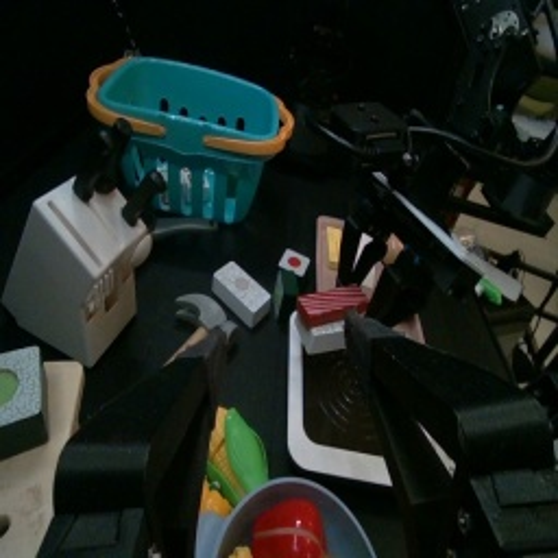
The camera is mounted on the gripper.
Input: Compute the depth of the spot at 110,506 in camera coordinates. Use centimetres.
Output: 6.8
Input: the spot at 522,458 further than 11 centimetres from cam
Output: no
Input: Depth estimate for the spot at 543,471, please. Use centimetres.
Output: 7.2
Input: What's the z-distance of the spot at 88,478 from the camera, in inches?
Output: 2.7
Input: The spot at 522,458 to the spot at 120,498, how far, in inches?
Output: 3.3
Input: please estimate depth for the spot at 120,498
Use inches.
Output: 2.7
